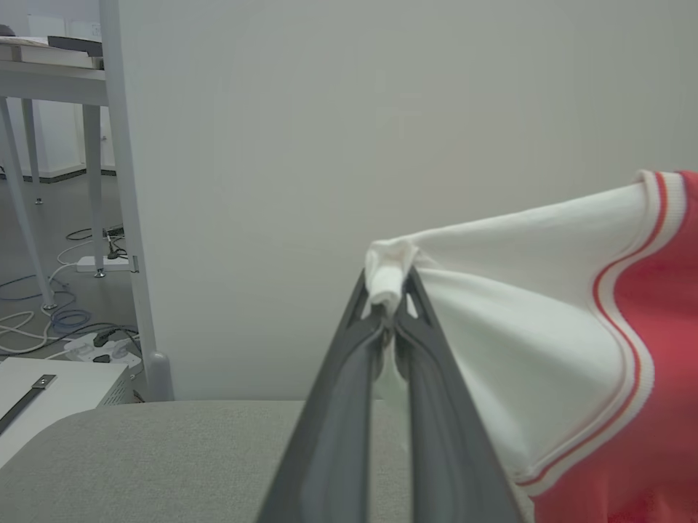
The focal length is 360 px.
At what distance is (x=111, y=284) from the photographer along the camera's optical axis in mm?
1424

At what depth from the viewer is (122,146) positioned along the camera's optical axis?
0.563m

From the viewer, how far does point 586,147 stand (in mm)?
534

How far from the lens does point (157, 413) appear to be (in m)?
0.481

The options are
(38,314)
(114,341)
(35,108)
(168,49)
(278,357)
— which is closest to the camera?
(168,49)

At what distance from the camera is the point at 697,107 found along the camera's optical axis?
0.494m

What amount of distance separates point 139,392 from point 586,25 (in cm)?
110.4

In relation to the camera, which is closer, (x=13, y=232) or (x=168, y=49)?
(x=168, y=49)

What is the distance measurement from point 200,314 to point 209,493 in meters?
0.378

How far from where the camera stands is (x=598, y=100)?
501 mm

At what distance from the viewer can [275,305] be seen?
0.682 metres

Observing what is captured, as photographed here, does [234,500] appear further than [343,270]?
No

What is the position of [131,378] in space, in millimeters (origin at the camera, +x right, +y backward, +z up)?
(-482, -821, -261)

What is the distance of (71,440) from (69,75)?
1.819 ft

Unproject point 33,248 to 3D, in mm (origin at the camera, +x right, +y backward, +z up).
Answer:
(-1019, -1183, 44)

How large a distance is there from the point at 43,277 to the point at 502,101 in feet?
4.793

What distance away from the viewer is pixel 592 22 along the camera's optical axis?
45.6 centimetres

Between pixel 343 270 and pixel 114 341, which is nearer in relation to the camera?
pixel 343 270

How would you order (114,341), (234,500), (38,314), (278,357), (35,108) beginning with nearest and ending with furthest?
(234,500)
(278,357)
(114,341)
(38,314)
(35,108)

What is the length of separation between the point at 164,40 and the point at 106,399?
67.0 centimetres

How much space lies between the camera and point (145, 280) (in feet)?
2.191

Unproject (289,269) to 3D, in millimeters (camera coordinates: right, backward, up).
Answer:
(-105, -649, -14)

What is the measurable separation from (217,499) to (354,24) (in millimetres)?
598
